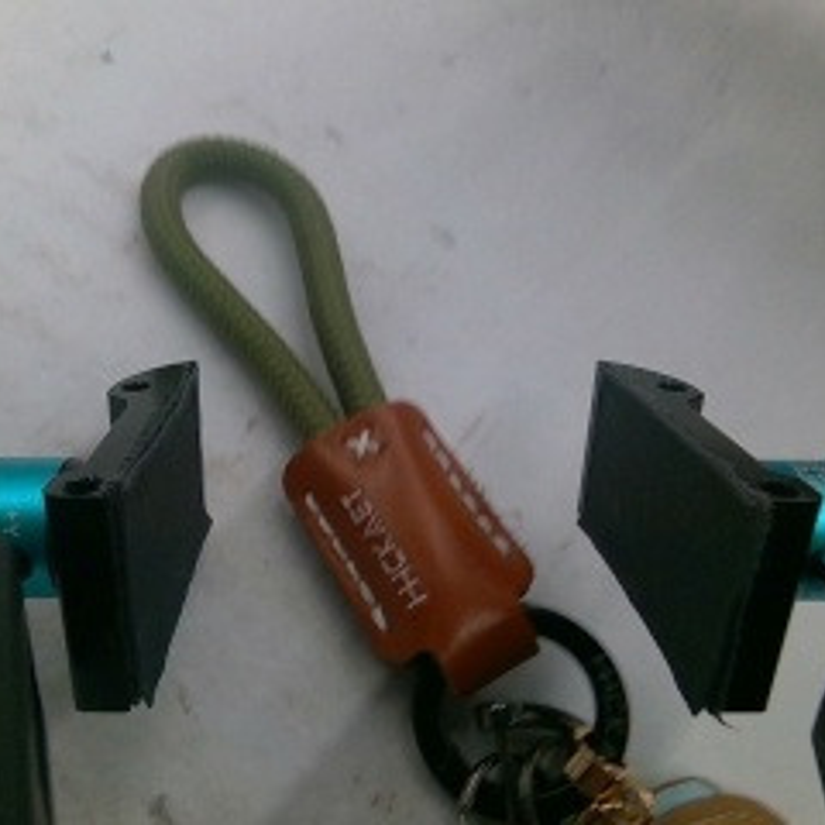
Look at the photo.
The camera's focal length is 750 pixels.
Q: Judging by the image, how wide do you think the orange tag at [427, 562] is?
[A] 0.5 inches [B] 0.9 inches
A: B
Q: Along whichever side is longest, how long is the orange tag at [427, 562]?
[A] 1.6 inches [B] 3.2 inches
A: A
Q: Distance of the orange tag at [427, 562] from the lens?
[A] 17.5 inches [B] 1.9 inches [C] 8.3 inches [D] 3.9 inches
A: D
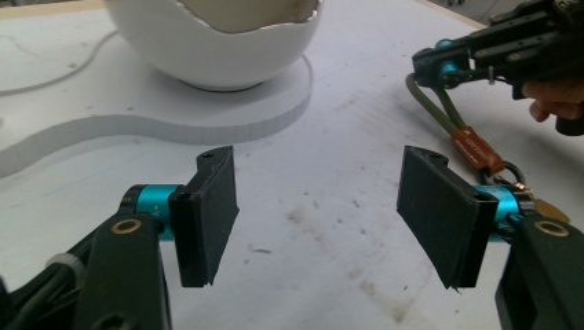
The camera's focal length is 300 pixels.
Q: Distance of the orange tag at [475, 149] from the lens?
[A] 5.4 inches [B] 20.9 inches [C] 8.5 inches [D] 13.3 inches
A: C
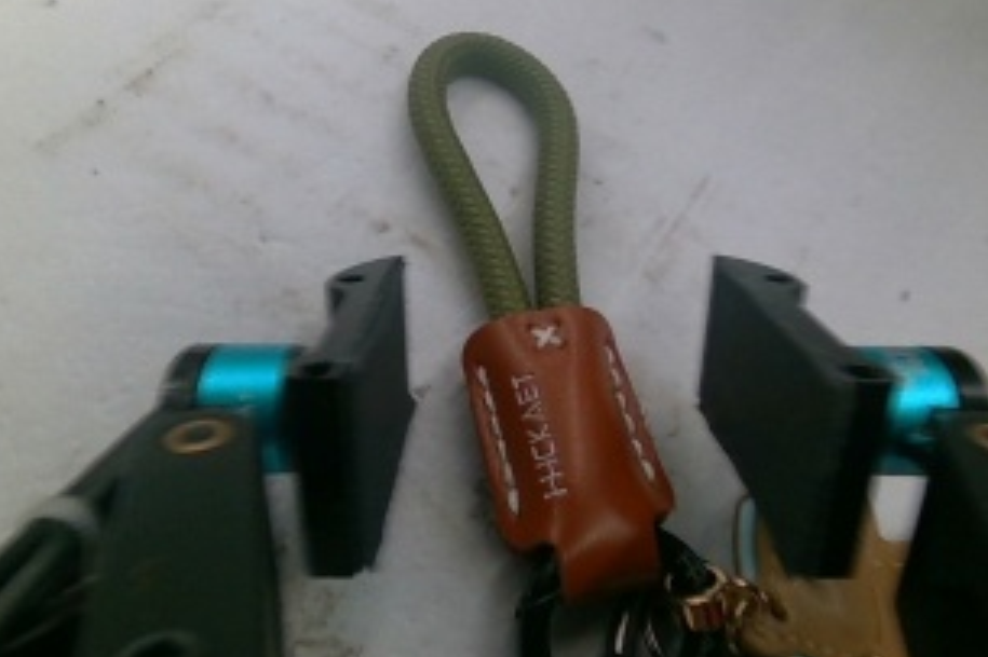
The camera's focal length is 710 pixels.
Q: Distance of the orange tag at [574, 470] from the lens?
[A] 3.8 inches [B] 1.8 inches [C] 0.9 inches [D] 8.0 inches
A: A
